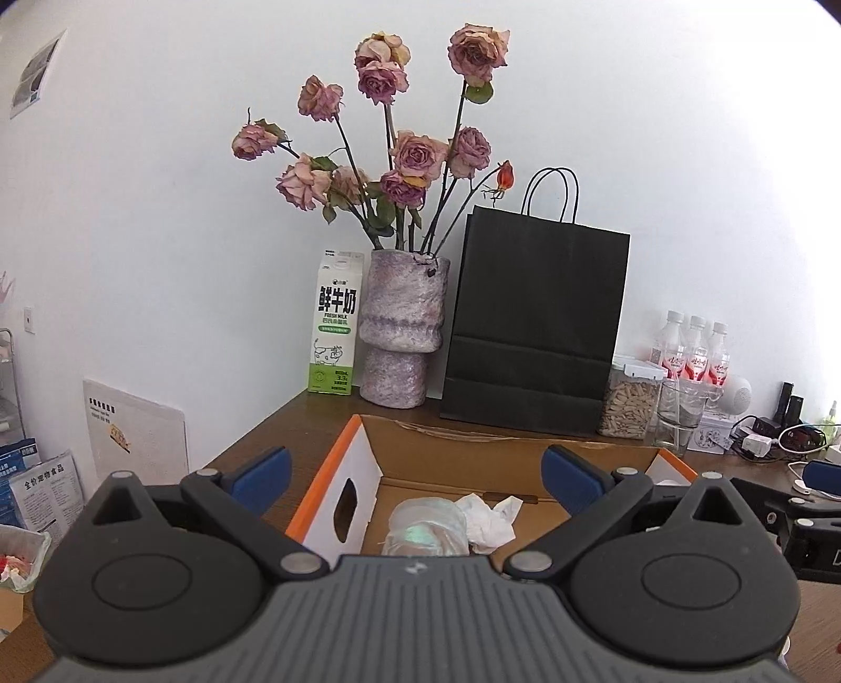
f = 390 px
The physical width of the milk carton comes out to 69 millimetres.
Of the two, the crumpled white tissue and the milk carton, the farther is the milk carton.
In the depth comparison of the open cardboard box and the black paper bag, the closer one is the open cardboard box.
